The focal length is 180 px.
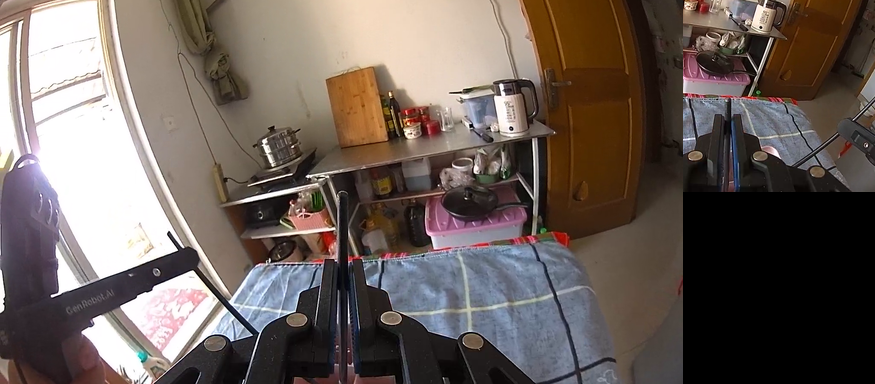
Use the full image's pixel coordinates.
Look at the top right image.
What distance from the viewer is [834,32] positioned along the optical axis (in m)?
1.66

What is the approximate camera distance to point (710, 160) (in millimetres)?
75

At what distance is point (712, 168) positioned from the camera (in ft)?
0.23

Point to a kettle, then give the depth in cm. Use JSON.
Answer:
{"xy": [765, 15], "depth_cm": 113.5}

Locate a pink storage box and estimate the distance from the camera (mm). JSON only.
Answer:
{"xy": [713, 79], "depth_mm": 1256}

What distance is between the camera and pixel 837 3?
4.781 feet

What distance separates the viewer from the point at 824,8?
142.0 centimetres

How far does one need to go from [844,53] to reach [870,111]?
130.4 centimetres

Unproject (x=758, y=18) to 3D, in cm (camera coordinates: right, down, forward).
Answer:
(-12.3, -51.7, 115.5)

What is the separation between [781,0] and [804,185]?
176.6 cm

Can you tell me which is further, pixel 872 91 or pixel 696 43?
pixel 872 91

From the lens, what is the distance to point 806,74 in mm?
1869

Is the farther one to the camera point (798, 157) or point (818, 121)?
point (818, 121)

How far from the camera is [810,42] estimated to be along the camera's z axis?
1604 millimetres

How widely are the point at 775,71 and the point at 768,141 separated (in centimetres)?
117.9

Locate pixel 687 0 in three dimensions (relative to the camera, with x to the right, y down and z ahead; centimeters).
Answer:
(-65.3, -71.9, 111.6)

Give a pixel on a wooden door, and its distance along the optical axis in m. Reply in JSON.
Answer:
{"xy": [817, 3], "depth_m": 1.356}

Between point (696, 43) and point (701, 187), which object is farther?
point (696, 43)

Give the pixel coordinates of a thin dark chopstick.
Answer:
[727,111]

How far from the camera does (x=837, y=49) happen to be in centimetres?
184.2

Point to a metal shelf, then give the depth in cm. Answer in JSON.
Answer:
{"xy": [698, 18], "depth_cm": 105.5}

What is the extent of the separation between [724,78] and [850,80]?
9.077ft
